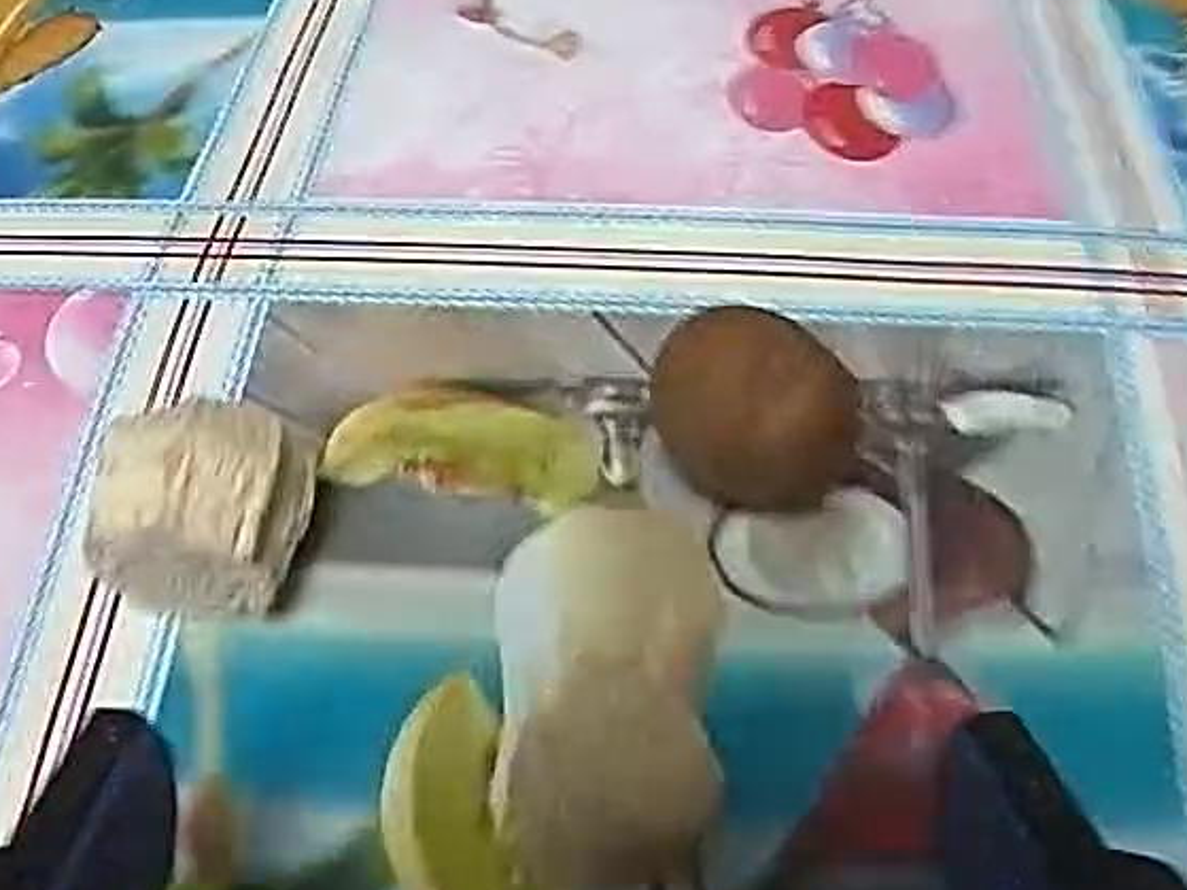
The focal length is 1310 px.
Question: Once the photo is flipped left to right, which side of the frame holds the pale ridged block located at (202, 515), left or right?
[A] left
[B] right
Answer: [B]

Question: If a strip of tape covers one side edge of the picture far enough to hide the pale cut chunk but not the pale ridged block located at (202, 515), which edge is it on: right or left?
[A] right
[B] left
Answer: [A]

